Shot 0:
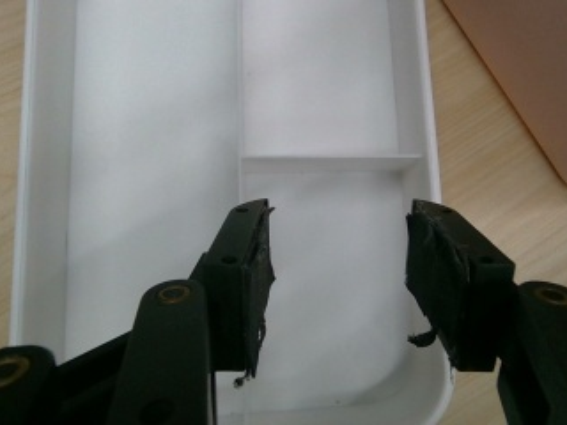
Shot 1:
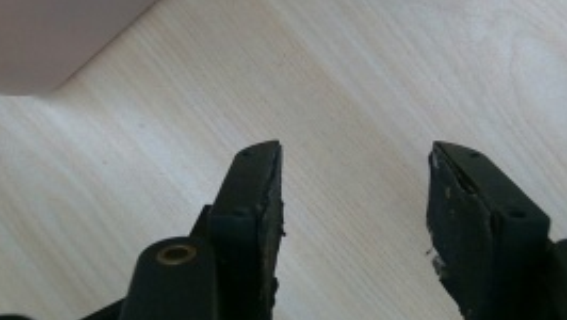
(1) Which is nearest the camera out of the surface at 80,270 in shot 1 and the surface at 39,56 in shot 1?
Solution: the surface at 39,56 in shot 1
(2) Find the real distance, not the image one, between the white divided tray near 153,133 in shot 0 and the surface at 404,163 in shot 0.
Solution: about 11.1 cm
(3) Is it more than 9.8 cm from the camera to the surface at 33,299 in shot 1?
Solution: yes
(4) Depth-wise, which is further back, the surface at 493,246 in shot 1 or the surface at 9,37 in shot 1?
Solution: the surface at 9,37 in shot 1
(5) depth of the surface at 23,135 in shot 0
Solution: about 14.3 cm
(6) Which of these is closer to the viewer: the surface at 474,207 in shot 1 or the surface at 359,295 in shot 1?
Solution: the surface at 474,207 in shot 1
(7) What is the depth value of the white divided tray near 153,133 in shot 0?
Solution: about 17.5 cm
